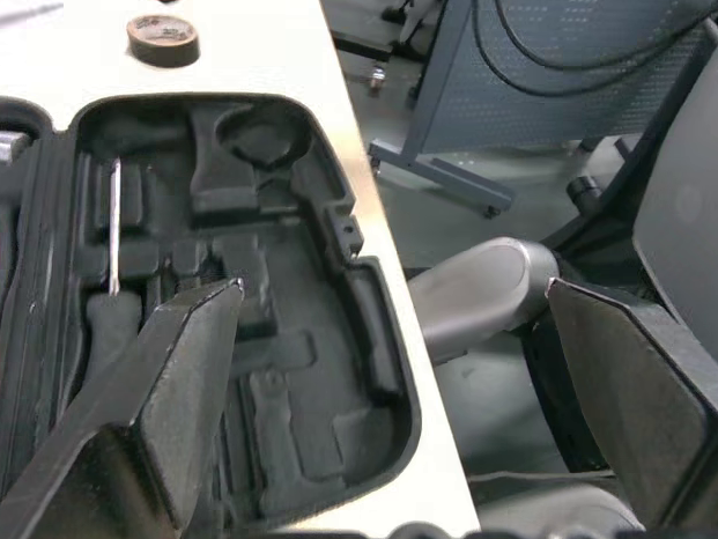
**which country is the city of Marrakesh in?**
Marrakesh is in Morocco.

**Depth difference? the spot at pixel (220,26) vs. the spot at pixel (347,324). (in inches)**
5.9 in.

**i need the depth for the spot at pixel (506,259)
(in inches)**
17.4 in.

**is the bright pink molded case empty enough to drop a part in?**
The molded case is black, not bright pink, and most of its slots are empty.

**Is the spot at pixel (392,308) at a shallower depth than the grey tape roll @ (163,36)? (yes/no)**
Yes.

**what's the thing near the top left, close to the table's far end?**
A roll of tape

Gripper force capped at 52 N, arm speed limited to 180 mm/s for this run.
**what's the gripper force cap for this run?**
52 N

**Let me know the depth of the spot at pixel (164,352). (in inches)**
2.7 in.

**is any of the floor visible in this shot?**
Yes, on the right side

